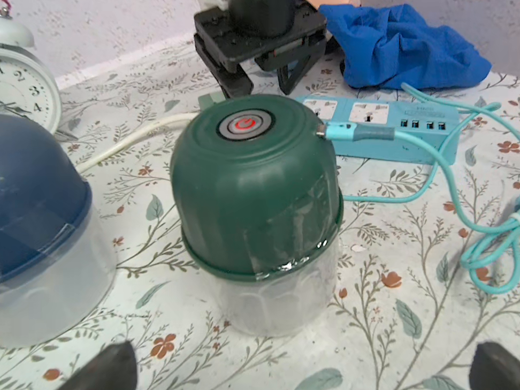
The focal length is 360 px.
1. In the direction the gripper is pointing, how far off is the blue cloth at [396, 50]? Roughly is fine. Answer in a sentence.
Moving straight along its axis, the tool tip reaches the level of the blue cloth at [396, 50] after 0.35 metres.
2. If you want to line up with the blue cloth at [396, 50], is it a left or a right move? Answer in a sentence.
Compared with the jaws, the blue cloth at [396, 50] is off to the right.
